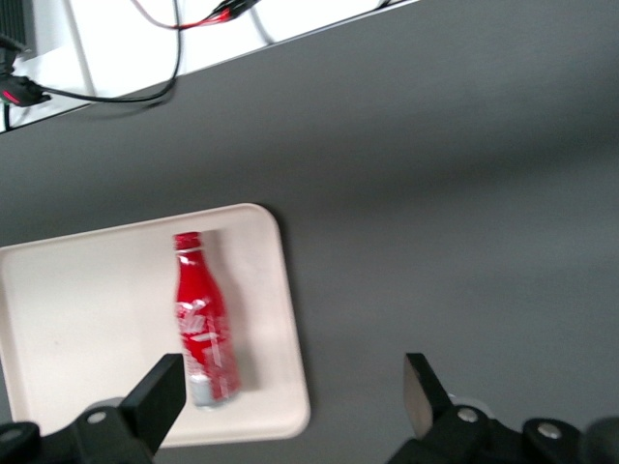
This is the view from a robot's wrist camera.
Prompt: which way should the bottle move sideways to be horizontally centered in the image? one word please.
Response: right

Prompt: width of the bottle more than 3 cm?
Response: yep

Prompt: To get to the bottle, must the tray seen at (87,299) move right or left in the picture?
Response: right

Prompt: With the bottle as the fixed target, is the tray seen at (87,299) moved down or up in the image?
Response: down

